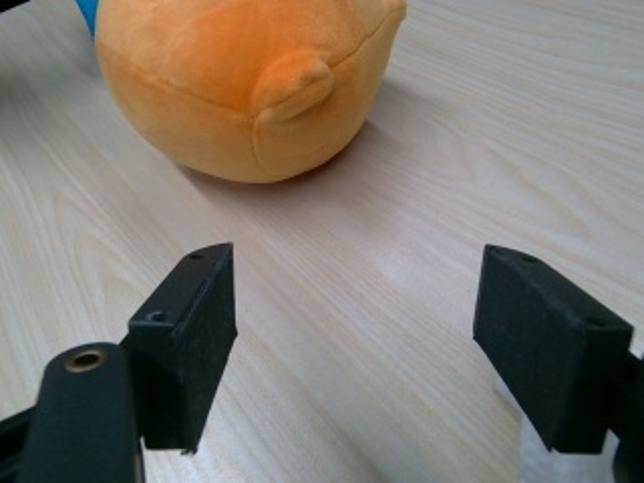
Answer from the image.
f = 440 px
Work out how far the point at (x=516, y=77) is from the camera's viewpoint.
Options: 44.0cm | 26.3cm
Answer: 26.3cm
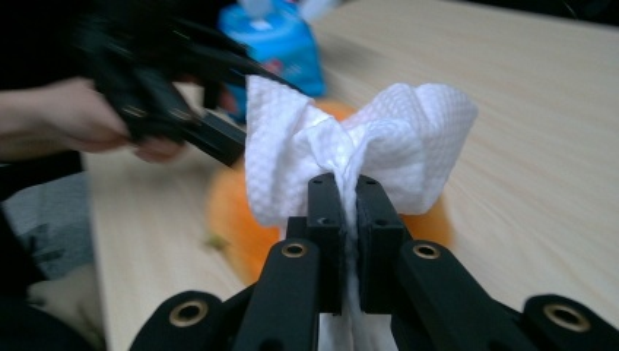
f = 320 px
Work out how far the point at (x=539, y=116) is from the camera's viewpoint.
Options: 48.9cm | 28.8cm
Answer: 28.8cm
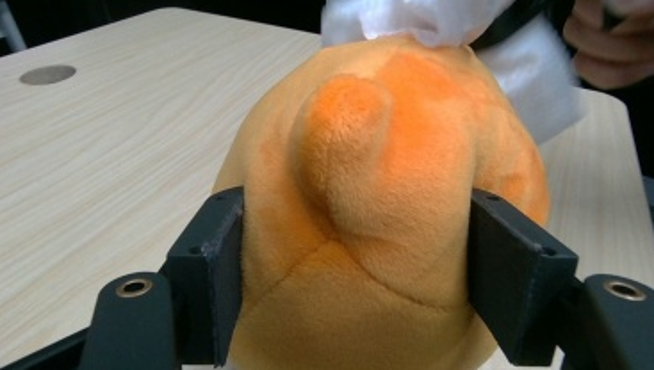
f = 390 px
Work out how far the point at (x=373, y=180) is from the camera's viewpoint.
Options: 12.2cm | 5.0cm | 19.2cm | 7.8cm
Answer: 7.8cm
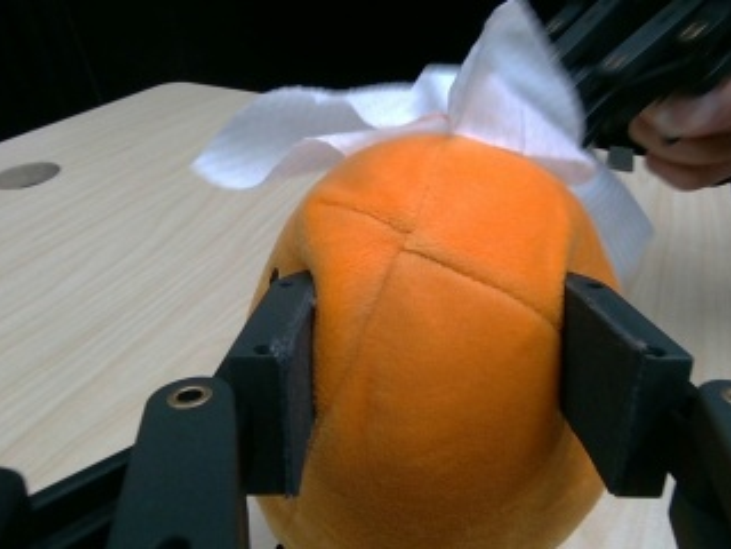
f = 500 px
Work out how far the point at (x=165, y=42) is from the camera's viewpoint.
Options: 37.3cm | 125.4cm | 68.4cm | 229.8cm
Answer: 125.4cm
